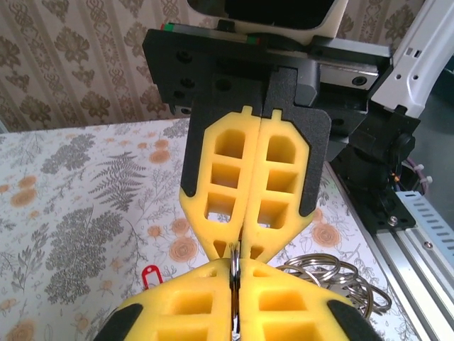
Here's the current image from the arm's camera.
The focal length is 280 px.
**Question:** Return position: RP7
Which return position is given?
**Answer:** The return position given is RP7.

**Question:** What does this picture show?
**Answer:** Yellow and black robot gripper fingers meet around a thin metallic object above a surface with a floral pattern, with some metal rings and a small red item nearby.

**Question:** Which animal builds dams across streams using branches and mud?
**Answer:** The beaver builds dams from branches and mud.

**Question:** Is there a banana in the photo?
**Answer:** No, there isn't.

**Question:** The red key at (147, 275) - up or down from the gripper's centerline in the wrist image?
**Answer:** down

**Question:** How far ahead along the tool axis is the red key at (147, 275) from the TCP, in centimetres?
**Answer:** about 19 cm

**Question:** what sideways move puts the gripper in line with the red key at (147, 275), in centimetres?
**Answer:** 11 cm left

